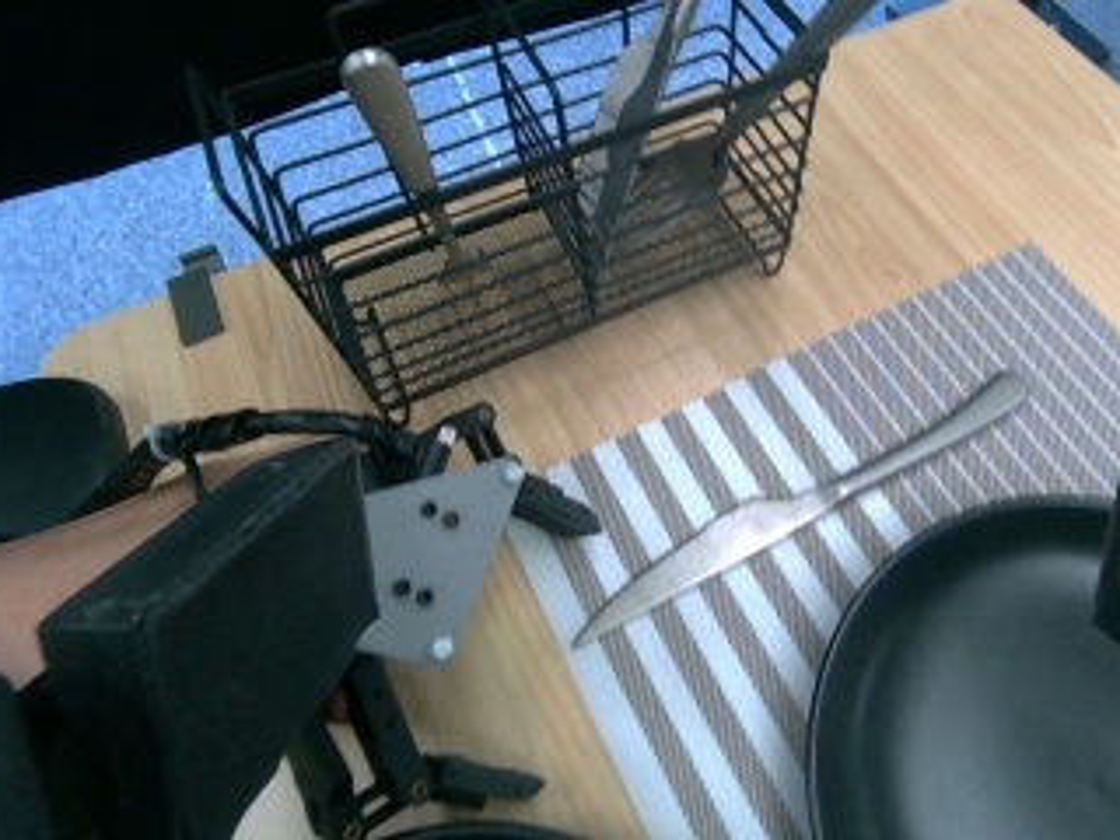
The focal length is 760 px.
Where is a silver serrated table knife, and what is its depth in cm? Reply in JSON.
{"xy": [799, 509], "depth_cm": 32.4}
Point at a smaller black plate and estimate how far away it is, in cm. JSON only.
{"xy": [953, 701], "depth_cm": 28.1}
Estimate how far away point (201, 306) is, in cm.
38.0
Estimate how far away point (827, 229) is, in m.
0.40
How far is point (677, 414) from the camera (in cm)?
34.9
